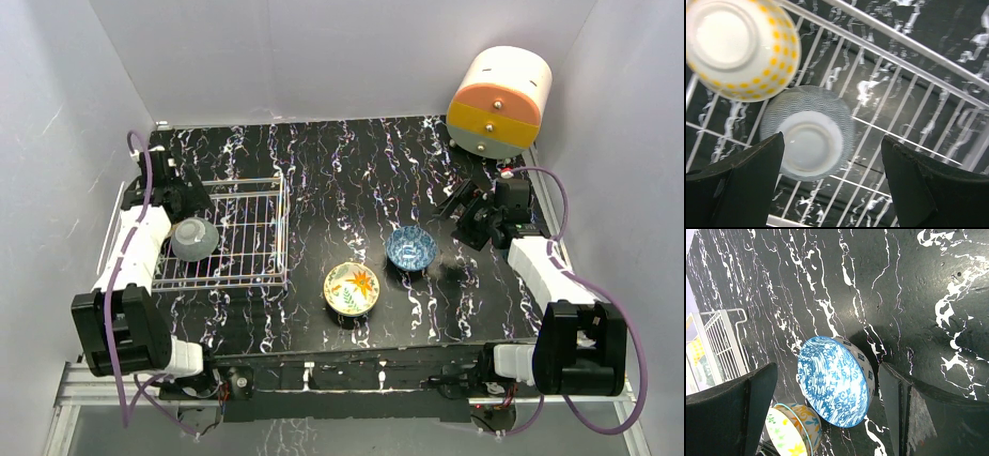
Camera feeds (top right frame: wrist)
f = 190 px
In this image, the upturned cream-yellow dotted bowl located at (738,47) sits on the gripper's left.
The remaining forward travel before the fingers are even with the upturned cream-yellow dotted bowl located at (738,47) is 6 cm.
